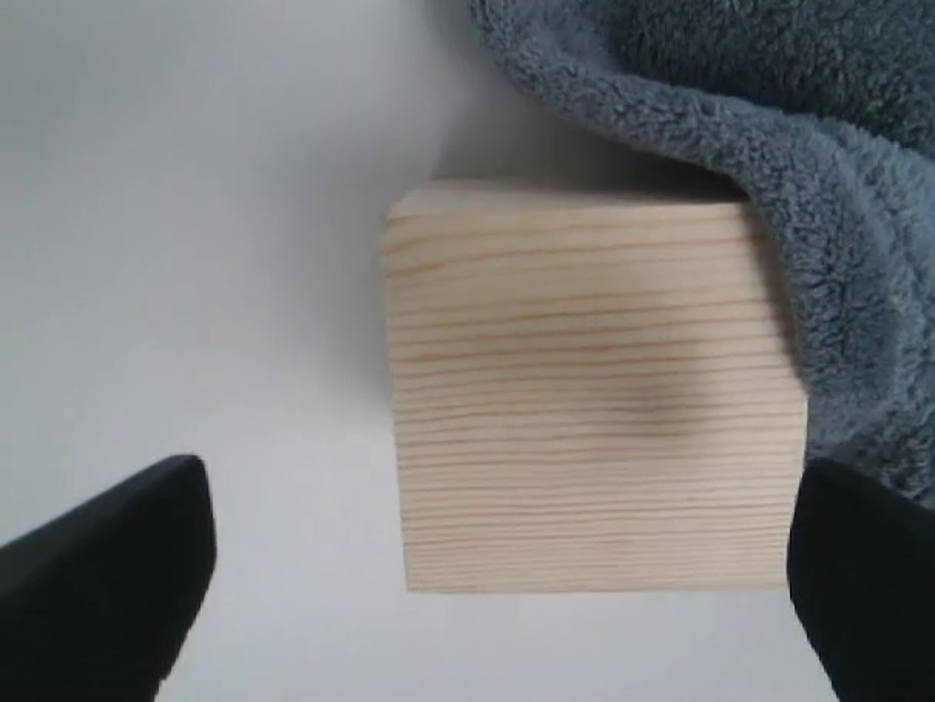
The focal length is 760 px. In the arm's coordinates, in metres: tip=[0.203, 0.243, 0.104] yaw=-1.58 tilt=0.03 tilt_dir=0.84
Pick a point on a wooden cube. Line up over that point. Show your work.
Wooden cube: pixel (594, 406)
Where the gripper would land: (502, 456)
Gap right in the picture ~ 0.018 m
Gap up in the picture ~ 0.011 m
Picture right, in the arm's axes = (cos(yaw), sin(yaw)) = (cos(-1.58), sin(-1.58)) = (-0.009, -1.000)
Picture up, in the arm's axes = (-sin(yaw), cos(yaw)) = (1.000, -0.009)
Move = gap right * picture right + gap up * picture up = 0.018 * (-0.009, -1.000) + 0.011 * (1.000, -0.009) = (0.011, -0.018) m
Goal = tip + move = (0.203, 0.243) + (0.011, -0.018) = (0.214, 0.225) m
Distance to move = sqrt(0.011**2 + (-0.018)**2) = 0.021 m
Lined up to begin with (within 0.02 m)? 0.021 >= 0.02, so no
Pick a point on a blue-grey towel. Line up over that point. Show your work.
Blue-grey towel: pixel (801, 124)
Where the gripper would land: (502, 456)
Gap right in the picture ~ 0.052 m
Gap up in the picture ~ 0.064 m
Picture right, in the arm's axes = (cos(yaw), sin(yaw)) = (cos(-1.58), sin(-1.58)) = (-0.009, -1.000)
Picture up, in the arm's axes = (-sin(yaw), cos(yaw)) = (1.000, -0.009)
Move = gap right * picture right + gap up * picture up = 0.052 * (-0.009, -1.000) + 0.064 * (1.000, -0.009) = (0.064, -0.053) m
Goal = tip + move = (0.203, 0.243) + (0.064, -0.053) = (0.267, 0.190) m
Distance to move = sqrt(0.064**2 + (-0.053)**2) = 0.083 m
Lined up to begin with (within 0.02 m)? 0.083 >= 0.02, so no
